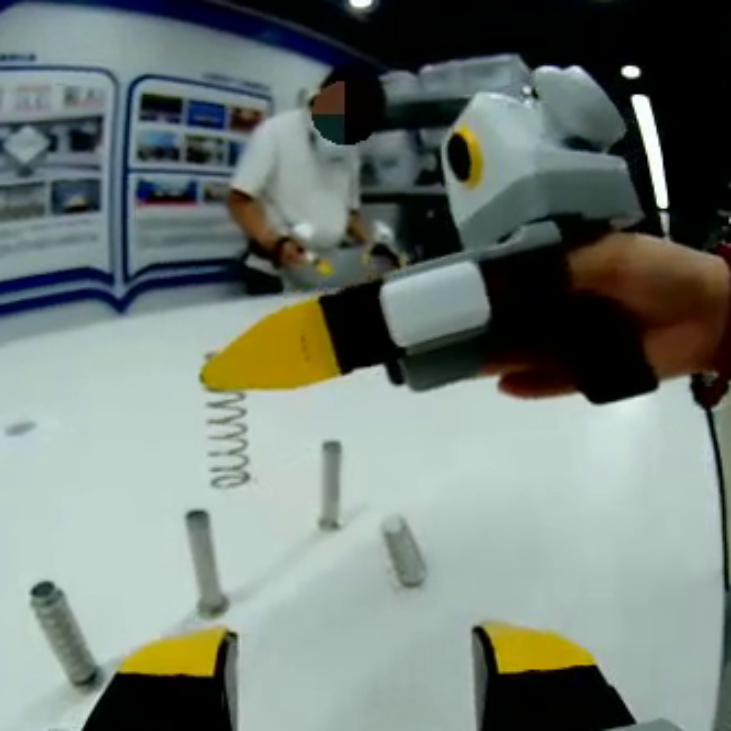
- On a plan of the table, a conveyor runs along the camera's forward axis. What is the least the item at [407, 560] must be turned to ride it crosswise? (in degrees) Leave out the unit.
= 74
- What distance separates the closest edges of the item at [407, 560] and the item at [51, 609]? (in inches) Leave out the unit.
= 6.4
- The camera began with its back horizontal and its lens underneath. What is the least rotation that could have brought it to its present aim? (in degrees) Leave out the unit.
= 75
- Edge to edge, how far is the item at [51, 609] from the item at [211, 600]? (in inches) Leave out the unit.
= 2.5
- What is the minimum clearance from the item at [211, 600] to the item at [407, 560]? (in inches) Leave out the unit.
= 3.6
